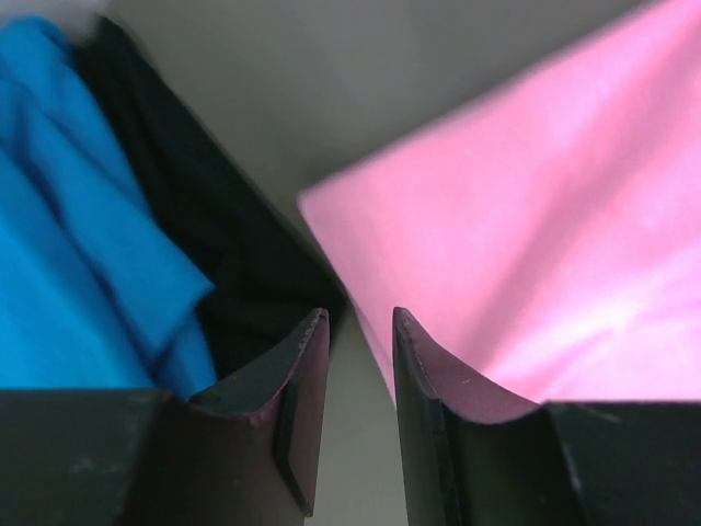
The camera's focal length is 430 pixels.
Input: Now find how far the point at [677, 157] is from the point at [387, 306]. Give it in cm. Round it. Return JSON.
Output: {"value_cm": 13}
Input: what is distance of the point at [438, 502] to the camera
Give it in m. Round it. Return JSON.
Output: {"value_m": 0.07}
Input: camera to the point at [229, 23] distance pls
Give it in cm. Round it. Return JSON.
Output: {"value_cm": 20}
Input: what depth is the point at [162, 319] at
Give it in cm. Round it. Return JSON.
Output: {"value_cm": 16}
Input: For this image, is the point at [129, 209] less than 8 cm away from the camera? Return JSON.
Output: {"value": false}
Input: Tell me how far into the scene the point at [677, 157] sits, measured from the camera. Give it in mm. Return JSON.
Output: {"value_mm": 151}
